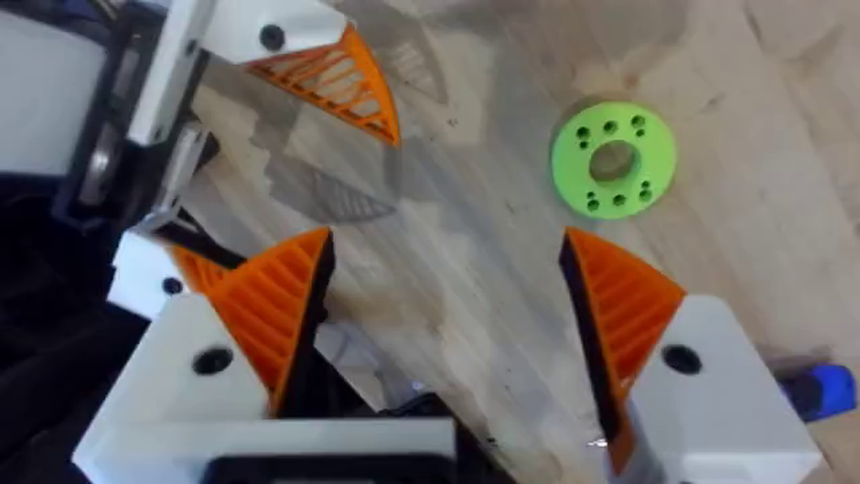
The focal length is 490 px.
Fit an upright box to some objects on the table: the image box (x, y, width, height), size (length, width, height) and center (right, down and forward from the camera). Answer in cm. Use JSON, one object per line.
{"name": "green round disc", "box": [551, 102, 126, 117], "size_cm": [8.9, 8.8, 2.1], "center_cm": [13.9, -6.4, 37.8]}

